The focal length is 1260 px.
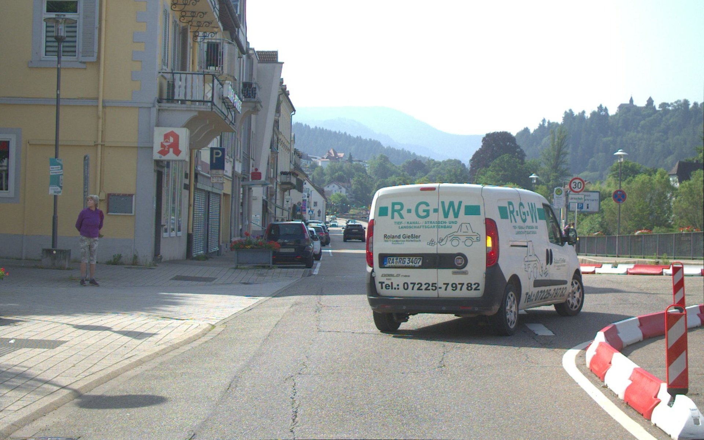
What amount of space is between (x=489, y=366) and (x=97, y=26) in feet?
70.6

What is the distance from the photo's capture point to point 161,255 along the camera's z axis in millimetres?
31491

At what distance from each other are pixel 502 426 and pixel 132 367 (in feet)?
14.8

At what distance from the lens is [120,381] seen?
11.3 metres

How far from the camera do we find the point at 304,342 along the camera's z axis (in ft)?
47.8

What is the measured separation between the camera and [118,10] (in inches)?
1242

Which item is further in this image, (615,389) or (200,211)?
(200,211)

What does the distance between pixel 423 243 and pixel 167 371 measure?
4.04 meters

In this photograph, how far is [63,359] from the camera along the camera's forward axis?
12.4 meters

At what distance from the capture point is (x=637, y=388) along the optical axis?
9.85m

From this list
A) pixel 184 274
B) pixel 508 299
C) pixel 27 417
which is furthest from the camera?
pixel 184 274

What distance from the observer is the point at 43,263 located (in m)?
28.6

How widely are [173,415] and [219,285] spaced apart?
15590 mm

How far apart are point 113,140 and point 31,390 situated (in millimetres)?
21707

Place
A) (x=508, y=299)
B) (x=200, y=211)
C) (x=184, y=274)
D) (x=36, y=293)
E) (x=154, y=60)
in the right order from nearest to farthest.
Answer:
(x=508, y=299) → (x=36, y=293) → (x=184, y=274) → (x=154, y=60) → (x=200, y=211)

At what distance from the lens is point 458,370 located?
39.8 feet

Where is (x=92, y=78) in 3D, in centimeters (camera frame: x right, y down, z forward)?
(-646, -342, 3163)

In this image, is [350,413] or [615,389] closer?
[350,413]

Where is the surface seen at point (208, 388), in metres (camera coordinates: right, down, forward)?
(-1.21, 1.47, 10.73)

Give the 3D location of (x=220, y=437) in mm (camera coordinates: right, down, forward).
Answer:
(-858, 1470, 8365)

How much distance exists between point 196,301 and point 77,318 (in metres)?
3.97

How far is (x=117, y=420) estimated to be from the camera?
918cm

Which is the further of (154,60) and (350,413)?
(154,60)
